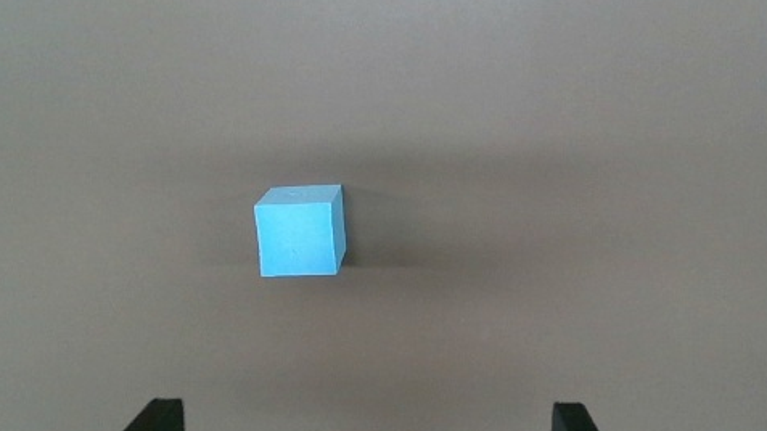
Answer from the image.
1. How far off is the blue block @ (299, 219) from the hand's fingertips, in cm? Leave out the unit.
33.2
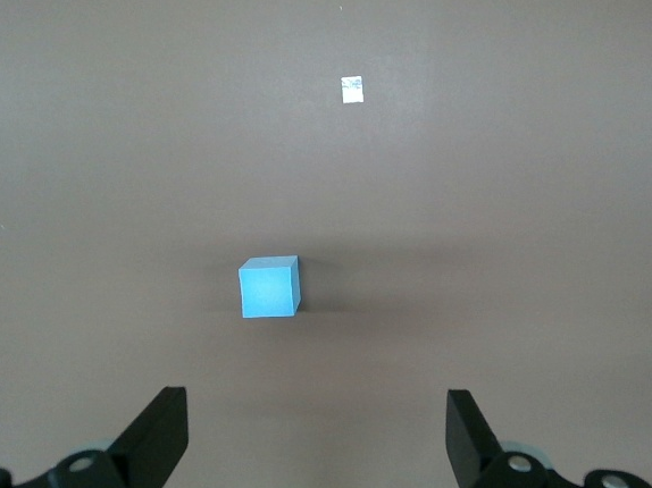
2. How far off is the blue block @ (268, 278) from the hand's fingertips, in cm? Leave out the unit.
35.4
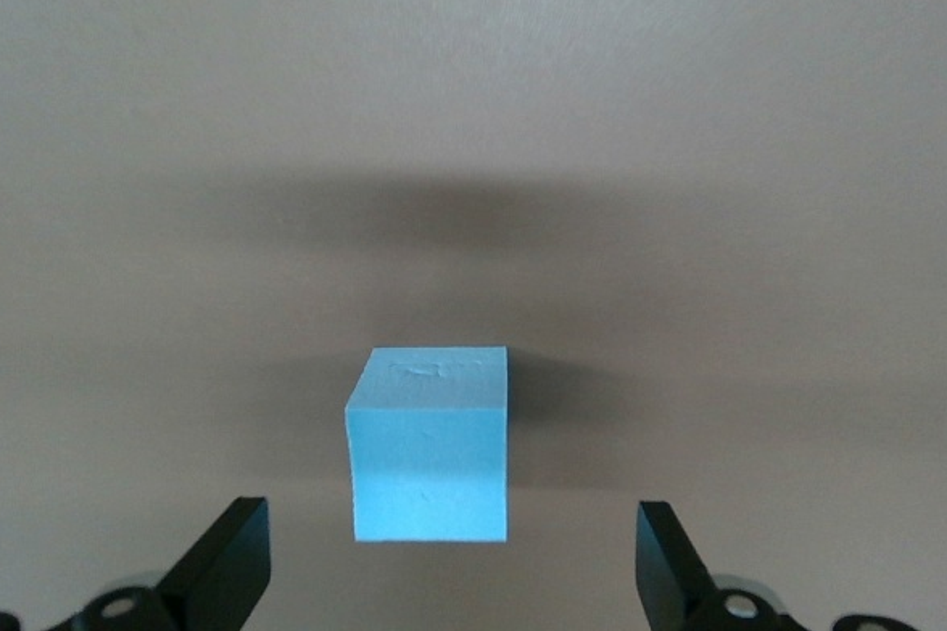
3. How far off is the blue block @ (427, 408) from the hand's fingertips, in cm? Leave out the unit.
4.9
